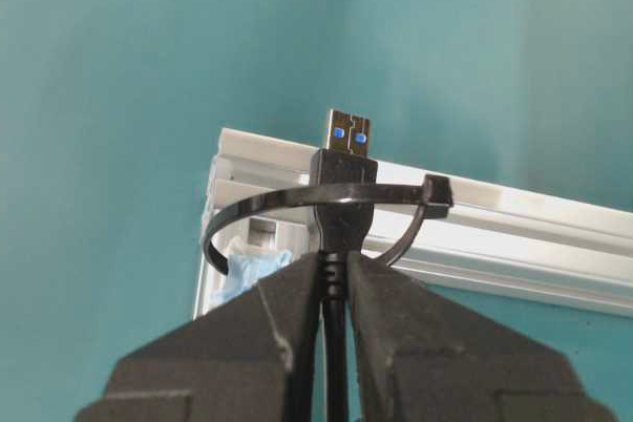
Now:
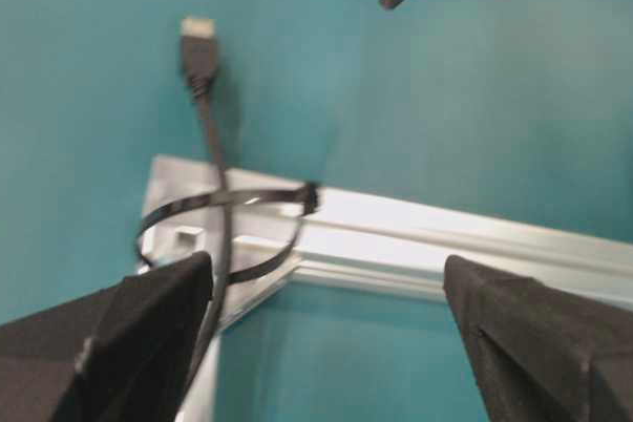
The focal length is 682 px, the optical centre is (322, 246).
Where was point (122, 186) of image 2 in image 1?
[183, 162]
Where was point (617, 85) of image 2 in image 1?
out of view
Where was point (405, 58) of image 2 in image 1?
[508, 14]
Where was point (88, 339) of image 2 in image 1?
on the gripper
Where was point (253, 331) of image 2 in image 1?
hidden
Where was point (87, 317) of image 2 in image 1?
on the gripper
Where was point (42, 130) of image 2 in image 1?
[92, 95]
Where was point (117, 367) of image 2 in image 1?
on the gripper
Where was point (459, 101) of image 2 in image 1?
[569, 66]
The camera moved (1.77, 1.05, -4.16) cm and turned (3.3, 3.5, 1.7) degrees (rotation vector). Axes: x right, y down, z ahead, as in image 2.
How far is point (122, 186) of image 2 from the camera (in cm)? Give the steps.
In image 1: (183, 162)
Lens distortion: small
Corrected for the turn = (183, 162) rotated by (-3.3, -3.5, -1.7) degrees = (138, 206)
Parallax in y = 206 − 186 = 20 px
Pixels from centre = 206 − 246 = -40 px
Depth = (focal length × move down − pixels from centre × move ahead) / parallax = (682 × 1.05 − (-40) × (-4.16)) / 20 = (716.1 − 166.4) / 20 = 549.7 / 20 = 27.5 cm
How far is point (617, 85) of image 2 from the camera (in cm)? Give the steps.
In image 1: out of view, so can't triangulate
Depth ≈ 40.4 cm
